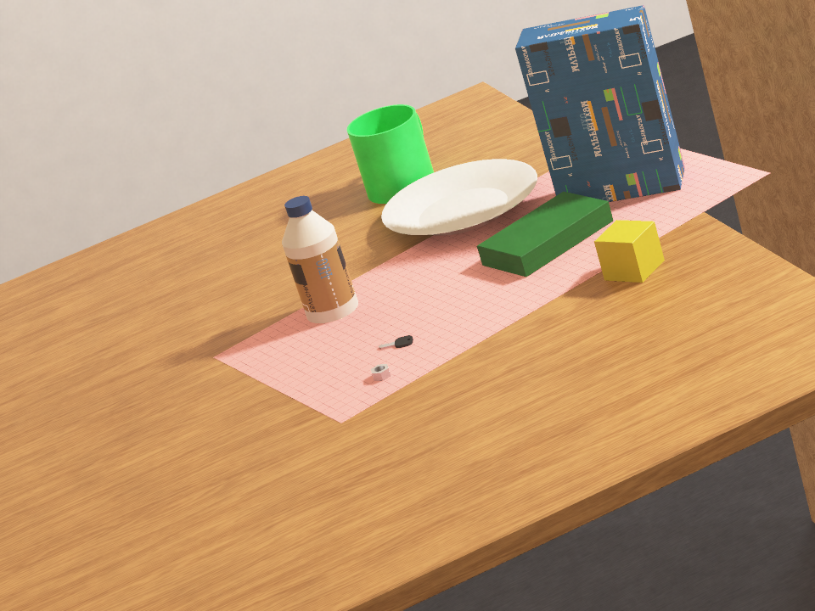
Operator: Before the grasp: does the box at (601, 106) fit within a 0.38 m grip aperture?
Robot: Yes
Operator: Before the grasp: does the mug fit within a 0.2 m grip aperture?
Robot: Yes
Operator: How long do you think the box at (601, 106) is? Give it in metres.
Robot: 0.23
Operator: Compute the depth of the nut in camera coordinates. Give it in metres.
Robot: 2.58
